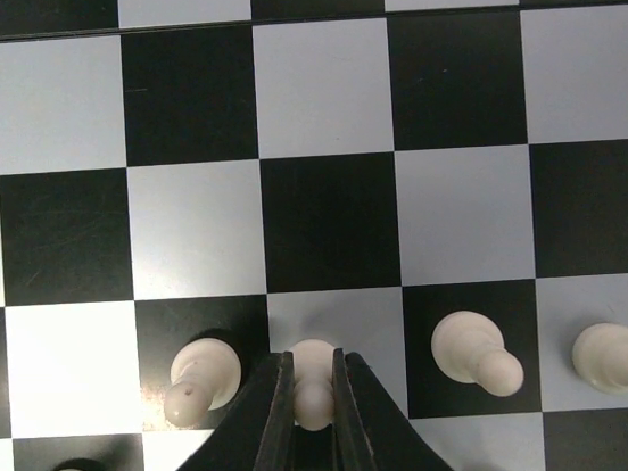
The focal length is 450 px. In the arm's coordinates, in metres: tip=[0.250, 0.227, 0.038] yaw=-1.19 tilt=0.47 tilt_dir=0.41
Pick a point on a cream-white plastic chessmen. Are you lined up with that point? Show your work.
Cream-white plastic chessmen: at (468, 341)
Where the gripper would land: (312, 379)
Error right in the image ≈ 0.033 m
Error up in the image ≈ 0.009 m
Image right, in the arm's axes = (cos(yaw), sin(yaw)) = (cos(-1.19), sin(-1.19)) = (0.372, -0.928)
Image up, in the arm's axes = (-sin(yaw), cos(yaw)) = (0.928, 0.372)
Move = error right * image right + error up * image up = 0.033 * (0.372, -0.928) + 0.009 * (0.928, 0.372) = (0.021, -0.027) m
Goal = tip + move = (0.250, 0.227) + (0.021, -0.027) = (0.271, 0.200) m
Distance to move = sqrt(0.021^2 + (-0.027)^2) = 0.034 m
Lined up (within 0.02 m)? 0.034 >= 0.02, so no
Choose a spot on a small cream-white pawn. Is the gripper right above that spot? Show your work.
Small cream-white pawn: at (207, 366)
Where the gripper would land: (312, 379)
Error right in the image ≈ -0.023 m
Error up in the image ≈ 0.003 m
Image right, in the arm's axes = (cos(yaw), sin(yaw)) = (cos(-1.19), sin(-1.19)) = (0.372, -0.928)
Image up, in the arm's axes = (-sin(yaw), cos(yaw)) = (0.928, 0.372)
Move = error right * image right + error up * image up = -0.023 * (0.372, -0.928) + 0.003 * (0.928, 0.372) = (-0.006, 0.022) m
Goal = tip + move = (0.250, 0.227) + (-0.006, 0.022) = (0.244, 0.249) m
Distance to move = sqrt((-0.006)^2 + 0.022^2) = 0.023 m
Lined up (within 0.02 m)? 0.023 >= 0.02, so no
